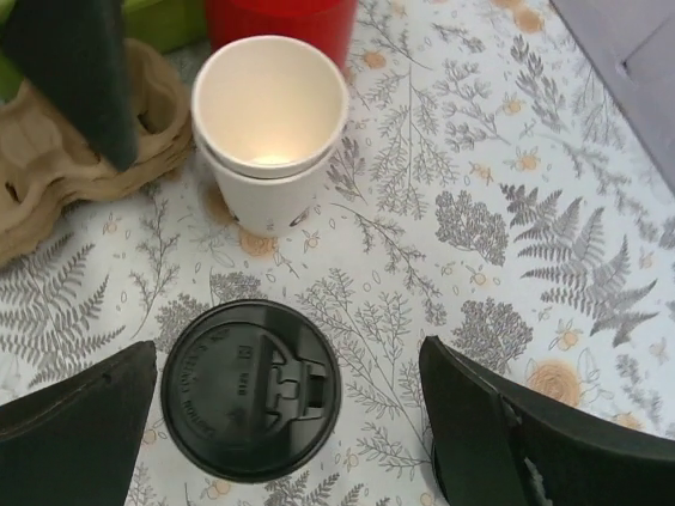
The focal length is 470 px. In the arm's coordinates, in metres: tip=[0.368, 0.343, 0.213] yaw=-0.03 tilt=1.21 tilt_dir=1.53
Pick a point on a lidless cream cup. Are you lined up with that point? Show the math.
Lidless cream cup: pixel (269, 133)
Where the gripper would land, going straight down: (283, 387)
Offset right in the picture ≈ -0.009 m
Offset up in the picture ≈ 0.144 m
Picture right, in the arm's axes = (cos(yaw), sin(yaw)) = (cos(-0.03), sin(-0.03)) = (1.000, -0.030)
Picture up, in the arm's axes = (-sin(yaw), cos(yaw)) = (0.030, 1.000)
Move = offset right × picture right + offset up × picture up = -0.009 × (1.000, -0.030) + 0.144 × (0.030, 1.000) = (-0.005, 0.144) m
New position = tip + move = (0.368, 0.343) + (-0.005, 0.144) = (0.363, 0.487) m
Length of the move = √((-0.005)² + 0.144²) = 0.144 m
Lined up (within 0.02 m)? 0.144 ≥ 0.02, so no
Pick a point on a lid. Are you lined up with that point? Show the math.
Lid: pixel (250, 388)
Where the gripper would land, going straight down: (283, 387)
Offset right in the picture ≈ -0.015 m
Offset up in the picture ≈ 0.000 m
Picture right, in the arm's axes = (cos(yaw), sin(yaw)) = (cos(-0.03), sin(-0.03)) = (1.000, -0.030)
Picture up, in the arm's axes = (-sin(yaw), cos(yaw)) = (0.030, 1.000)
Move = offset right × picture right + offset up × picture up = -0.015 × (1.000, -0.030) + 0.000 × (0.030, 1.000) = (-0.015, 0.000) m
New position = tip + move = (0.368, 0.343) + (-0.015, 0.000) = (0.353, 0.343) m
Length of the move = √((-0.015)² + 0.000²) = 0.015 m
Lined up (within 0.02 m)? 0.015 < 0.02, so yes
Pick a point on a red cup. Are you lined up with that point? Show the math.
Red cup: pixel (281, 18)
Where the gripper would land, going straight down: (283, 387)
Offset right in the picture ≈ -0.003 m
Offset up in the picture ≈ 0.207 m
Picture right, in the arm's axes = (cos(yaw), sin(yaw)) = (cos(-0.03), sin(-0.03)) = (1.000, -0.030)
Picture up, in the arm's axes = (-sin(yaw), cos(yaw)) = (0.030, 1.000)
Move = offset right × picture right + offset up × picture up = -0.003 × (1.000, -0.030) + 0.207 × (0.030, 1.000) = (0.003, 0.207) m
New position = tip + move = (0.368, 0.343) + (0.003, 0.207) = (0.371, 0.550) m
Length of the move = √(0.003² + 0.207²) = 0.207 m
Lined up (within 0.02 m)? 0.207 ≥ 0.02, so no
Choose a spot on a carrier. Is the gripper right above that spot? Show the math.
Carrier: pixel (30, 168)
Where the gripper would land, going straight down: (283, 387)
Offset right in the picture ≈ -0.166 m
Offset up in the picture ≈ 0.146 m
Picture right, in the arm's axes = (cos(yaw), sin(yaw)) = (cos(-0.03), sin(-0.03)) = (1.000, -0.030)
Picture up, in the arm's axes = (-sin(yaw), cos(yaw)) = (0.030, 1.000)
Move = offset right × picture right + offset up × picture up = -0.166 × (1.000, -0.030) + 0.146 × (0.030, 1.000) = (-0.162, 0.151) m
New position = tip + move = (0.368, 0.343) + (-0.162, 0.151) = (0.206, 0.494) m
Length of the move = √((-0.162)² + 0.151²) = 0.221 m
Lined up (within 0.02 m)? 0.221 ≥ 0.02, so no
